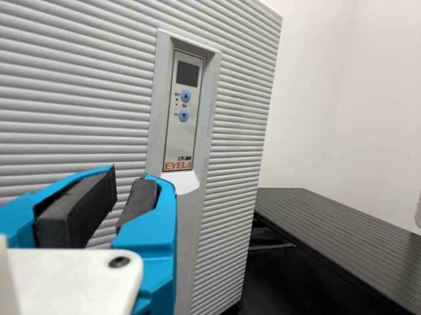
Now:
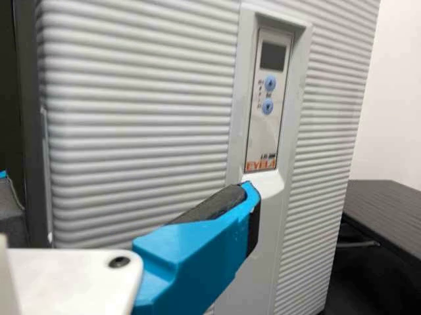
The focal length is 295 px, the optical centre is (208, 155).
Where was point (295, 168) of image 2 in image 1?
[209, 170]
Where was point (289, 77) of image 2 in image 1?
[202, 92]
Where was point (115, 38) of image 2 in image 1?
[43, 48]
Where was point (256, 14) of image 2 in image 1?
[171, 38]
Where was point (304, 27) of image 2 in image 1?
[214, 53]
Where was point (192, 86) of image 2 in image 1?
[114, 93]
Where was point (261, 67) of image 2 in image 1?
[177, 82]
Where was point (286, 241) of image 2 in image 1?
[202, 235]
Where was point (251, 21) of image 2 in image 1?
[167, 44]
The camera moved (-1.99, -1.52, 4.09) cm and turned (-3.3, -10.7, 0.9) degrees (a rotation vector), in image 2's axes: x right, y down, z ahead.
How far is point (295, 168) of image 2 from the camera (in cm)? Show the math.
In image 1: (209, 170)
Lens distortion: small
Without the rotation = (209, 170) rotated by (3.3, 10.7, -0.9) degrees = (265, 153)
Disparity in x = 265 - 295 = -30 px
Pixels from centre = 265 - 208 = 57 px
Depth = (focal length * move right - pixels from centre * move ahead) / disparity = (295 * (-1.99) - 57 * 4.09) / (-30) = (-587.05 - 233.13) / (-30) = -820.18 / (-30) = 27.3 cm
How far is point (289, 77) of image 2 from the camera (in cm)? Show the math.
In image 1: (202, 92)
Lens distortion: small
Without the rotation = (202, 92) rotated by (3.3, 10.7, -0.9) degrees = (257, 73)
Disparity in x = 257 - 289 = -32 px
Pixels from centre = 257 - 208 = 49 px
Depth = (focal length * move right - pixels from centre * move ahead) / disparity = (295 * (-1.99) - 49 * 4.09) / (-32) = (-587.05 - 200.41) / (-32) = -787.46 / (-32) = 24.6 cm
